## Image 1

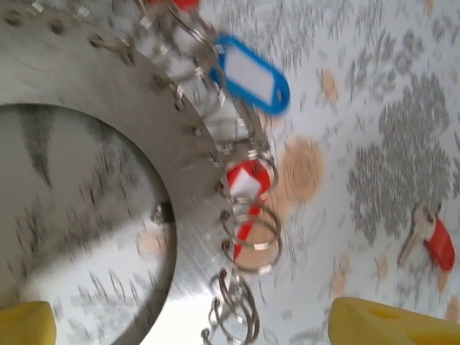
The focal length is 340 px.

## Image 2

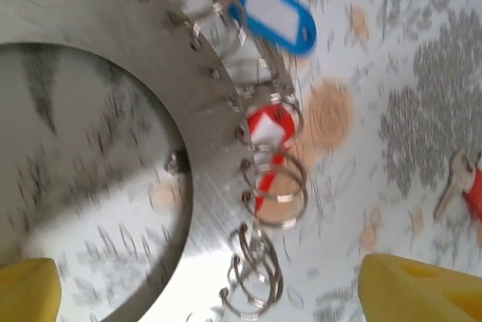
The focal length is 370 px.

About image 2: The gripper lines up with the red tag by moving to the right.
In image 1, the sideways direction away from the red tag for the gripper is left.
